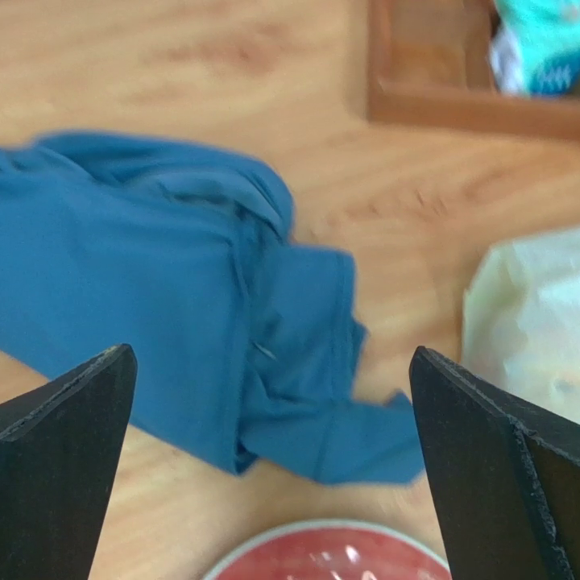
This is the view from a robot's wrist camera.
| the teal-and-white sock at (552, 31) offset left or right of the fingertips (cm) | right: 21.8 |
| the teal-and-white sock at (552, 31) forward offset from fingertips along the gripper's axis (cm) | 34.6 |
